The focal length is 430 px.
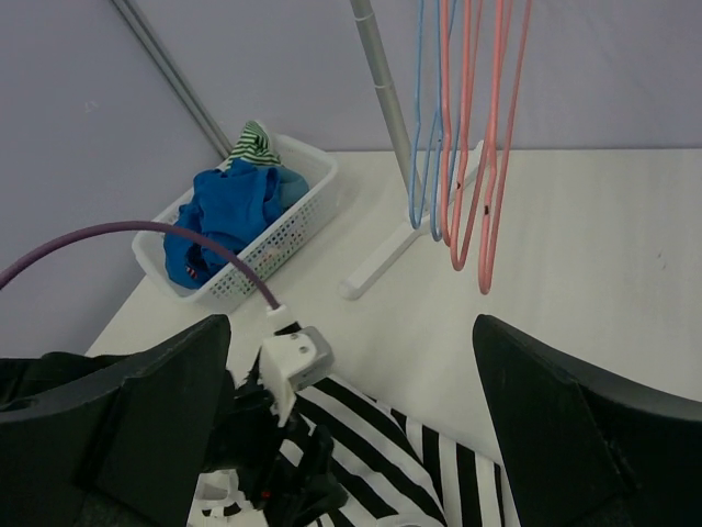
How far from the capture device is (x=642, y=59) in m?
0.555

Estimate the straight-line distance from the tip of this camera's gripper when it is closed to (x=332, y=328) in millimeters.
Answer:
496

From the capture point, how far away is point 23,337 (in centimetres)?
75.7

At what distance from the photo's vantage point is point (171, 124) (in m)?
0.942

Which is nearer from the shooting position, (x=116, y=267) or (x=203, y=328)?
(x=203, y=328)

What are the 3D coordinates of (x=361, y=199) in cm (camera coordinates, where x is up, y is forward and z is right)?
(12.8, 79.9, 1.1)

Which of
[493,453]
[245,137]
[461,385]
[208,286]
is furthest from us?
[245,137]

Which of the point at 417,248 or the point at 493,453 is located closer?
the point at 493,453

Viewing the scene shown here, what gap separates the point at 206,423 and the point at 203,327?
0.092 ft

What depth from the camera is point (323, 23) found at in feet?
2.267

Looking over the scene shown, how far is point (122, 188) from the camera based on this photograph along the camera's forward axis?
0.867 meters

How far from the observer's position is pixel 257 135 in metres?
0.791

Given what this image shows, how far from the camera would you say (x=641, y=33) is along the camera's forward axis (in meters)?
0.532

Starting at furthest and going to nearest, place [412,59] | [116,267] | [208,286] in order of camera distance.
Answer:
1. [116,267]
2. [412,59]
3. [208,286]

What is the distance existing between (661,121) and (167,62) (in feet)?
2.975

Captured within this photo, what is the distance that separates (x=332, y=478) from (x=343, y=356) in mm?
223

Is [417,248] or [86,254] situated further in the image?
[86,254]

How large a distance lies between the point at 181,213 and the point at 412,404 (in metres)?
0.497

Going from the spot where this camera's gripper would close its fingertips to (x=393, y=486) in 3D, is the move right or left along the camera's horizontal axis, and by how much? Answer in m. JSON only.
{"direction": "right", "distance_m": 0.040}

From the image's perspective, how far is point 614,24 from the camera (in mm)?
536

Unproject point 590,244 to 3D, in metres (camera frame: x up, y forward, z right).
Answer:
(0.033, 0.580, 0.320)

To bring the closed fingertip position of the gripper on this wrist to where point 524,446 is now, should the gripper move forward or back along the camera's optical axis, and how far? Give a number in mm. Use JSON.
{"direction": "back", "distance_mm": 44}

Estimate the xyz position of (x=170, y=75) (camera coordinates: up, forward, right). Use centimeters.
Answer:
(41.0, 90.6, -39.3)

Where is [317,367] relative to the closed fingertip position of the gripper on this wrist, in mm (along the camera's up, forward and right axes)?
(-63, 208, -30)

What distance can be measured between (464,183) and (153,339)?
0.605 meters

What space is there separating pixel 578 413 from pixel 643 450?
1.8cm

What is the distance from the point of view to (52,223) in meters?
0.765
